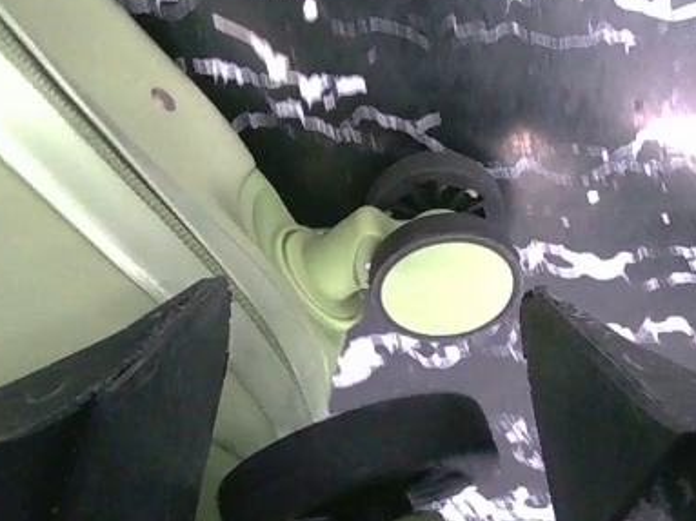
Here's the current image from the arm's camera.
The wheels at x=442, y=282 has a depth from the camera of 0.24 m.
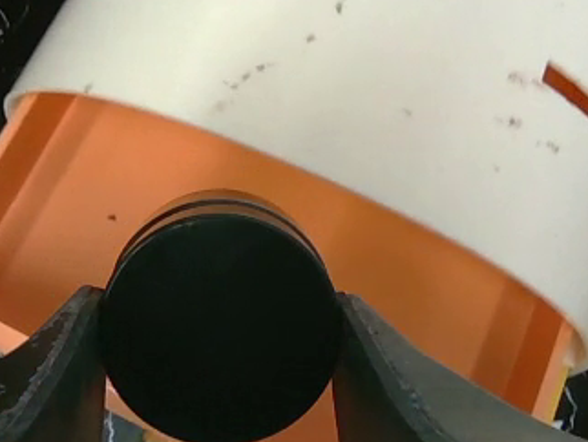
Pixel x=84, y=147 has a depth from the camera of 0.25 m.
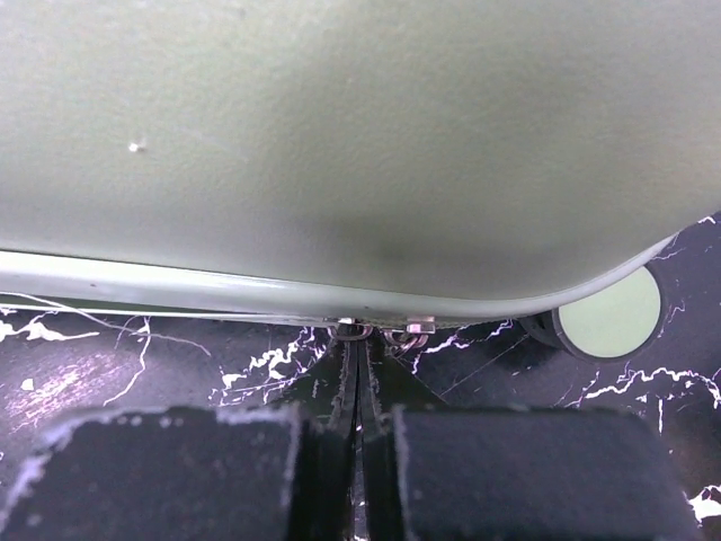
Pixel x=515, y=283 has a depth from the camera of 0.09 m.
